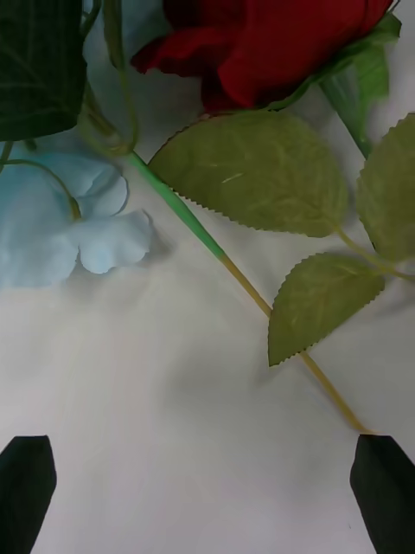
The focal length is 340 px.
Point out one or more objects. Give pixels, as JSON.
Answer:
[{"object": "rose stem", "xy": [198, 233]}]

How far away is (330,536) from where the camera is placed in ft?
0.553

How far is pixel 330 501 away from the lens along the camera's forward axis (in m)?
0.166
